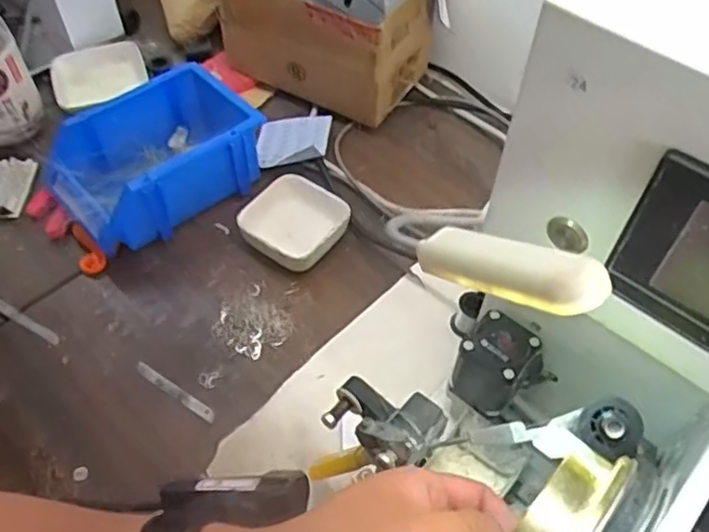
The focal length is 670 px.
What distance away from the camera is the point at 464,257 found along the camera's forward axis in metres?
0.272

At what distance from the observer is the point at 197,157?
59.8cm

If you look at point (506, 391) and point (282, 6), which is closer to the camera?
point (506, 391)

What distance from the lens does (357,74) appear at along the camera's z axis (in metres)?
0.702

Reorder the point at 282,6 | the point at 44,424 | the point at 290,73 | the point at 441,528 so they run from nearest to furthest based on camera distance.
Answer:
the point at 441,528, the point at 44,424, the point at 282,6, the point at 290,73

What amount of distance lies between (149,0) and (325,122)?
0.266m

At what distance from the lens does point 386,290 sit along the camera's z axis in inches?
23.44

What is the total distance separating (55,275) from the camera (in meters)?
0.595

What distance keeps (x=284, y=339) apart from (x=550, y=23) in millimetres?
366

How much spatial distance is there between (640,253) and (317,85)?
1.664 feet

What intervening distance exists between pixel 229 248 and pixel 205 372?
12.2cm

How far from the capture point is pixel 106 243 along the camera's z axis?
585 millimetres

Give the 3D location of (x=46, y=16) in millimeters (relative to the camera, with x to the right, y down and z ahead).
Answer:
(-324, -263, 703)

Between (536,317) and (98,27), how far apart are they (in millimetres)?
596

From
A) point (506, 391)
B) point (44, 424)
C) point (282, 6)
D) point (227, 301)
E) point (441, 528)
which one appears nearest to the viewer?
point (441, 528)

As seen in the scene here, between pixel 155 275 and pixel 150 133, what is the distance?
0.161 meters

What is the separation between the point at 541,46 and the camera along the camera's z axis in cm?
27.2

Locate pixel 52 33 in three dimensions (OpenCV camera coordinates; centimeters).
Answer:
(-32.9, -25.4, 72.8)

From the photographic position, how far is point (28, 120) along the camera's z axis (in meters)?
0.654

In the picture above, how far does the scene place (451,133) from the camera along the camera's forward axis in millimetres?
732

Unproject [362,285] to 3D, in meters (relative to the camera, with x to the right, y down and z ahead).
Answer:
(0.007, 0.018, 0.598)

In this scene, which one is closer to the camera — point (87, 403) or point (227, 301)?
point (87, 403)

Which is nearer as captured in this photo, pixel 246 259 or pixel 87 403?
pixel 87 403
